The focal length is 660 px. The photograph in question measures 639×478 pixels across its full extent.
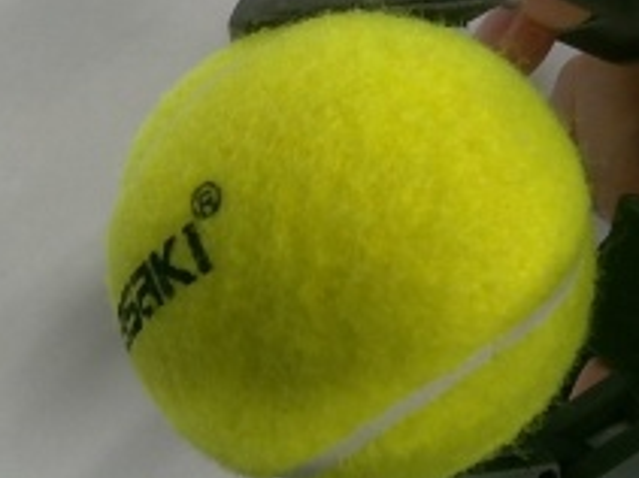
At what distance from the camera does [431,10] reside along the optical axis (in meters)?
0.08

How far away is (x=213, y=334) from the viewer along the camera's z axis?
63 mm

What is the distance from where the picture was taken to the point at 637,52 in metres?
0.10

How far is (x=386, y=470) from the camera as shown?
6.9cm

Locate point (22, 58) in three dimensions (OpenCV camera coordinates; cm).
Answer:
(-6.8, -4.1, 14.4)

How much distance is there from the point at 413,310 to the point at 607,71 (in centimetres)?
12.1

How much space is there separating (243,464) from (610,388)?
0.06 metres

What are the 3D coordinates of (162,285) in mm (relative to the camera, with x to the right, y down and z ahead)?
(-18, 5, 73)

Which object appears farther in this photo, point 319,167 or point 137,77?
point 137,77

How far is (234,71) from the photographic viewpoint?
75mm

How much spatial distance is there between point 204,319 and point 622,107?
0.12m

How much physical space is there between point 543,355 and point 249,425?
3.2 cm

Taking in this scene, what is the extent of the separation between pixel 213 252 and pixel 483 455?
0.04 m

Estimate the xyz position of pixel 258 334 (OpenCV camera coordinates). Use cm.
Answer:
(-0.6, 0.9, 6.0)

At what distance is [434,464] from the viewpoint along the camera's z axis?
6.8 centimetres

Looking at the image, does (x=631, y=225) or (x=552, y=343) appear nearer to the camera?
(x=552, y=343)

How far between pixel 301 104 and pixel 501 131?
18mm

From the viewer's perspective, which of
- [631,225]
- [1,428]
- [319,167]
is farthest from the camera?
[1,428]

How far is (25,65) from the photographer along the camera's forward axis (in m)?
0.14

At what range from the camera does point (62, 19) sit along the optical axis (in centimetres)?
14.8

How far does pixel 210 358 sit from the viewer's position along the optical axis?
7.1 cm

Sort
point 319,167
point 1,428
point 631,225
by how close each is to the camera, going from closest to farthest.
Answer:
point 319,167 < point 631,225 < point 1,428

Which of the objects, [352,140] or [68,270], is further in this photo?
[68,270]
